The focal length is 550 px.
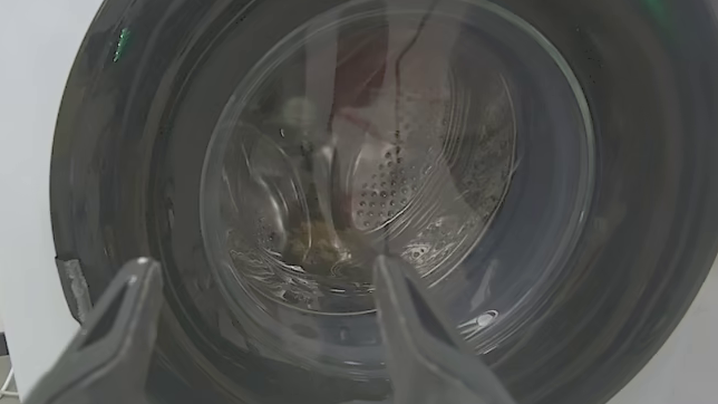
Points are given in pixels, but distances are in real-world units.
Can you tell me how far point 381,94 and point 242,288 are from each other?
195mm

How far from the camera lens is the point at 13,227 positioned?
358mm

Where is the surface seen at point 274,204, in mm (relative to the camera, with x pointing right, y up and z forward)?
(-71, -2, 459)

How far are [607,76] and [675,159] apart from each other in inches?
3.38

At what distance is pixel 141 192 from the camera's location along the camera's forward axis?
0.365m

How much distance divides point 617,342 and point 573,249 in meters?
0.088

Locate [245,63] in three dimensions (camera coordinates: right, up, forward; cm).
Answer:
(-7.7, 9.5, 37.4)

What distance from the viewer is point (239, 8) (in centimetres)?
35.1

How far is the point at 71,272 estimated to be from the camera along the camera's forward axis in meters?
0.352

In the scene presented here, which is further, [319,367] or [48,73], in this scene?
[319,367]

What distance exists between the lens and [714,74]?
407mm

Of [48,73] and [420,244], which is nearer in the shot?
[48,73]

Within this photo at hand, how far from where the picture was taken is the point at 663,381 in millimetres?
579

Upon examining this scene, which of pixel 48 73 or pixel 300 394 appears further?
pixel 300 394

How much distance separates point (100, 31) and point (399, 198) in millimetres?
275

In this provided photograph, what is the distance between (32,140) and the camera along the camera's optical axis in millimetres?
345

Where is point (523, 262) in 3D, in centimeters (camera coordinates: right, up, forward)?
(14.1, -5.3, 49.5)

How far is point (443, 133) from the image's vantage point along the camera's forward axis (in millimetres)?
473

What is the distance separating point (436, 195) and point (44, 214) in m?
0.320

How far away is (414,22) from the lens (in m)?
0.407

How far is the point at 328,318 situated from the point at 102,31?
30.3cm
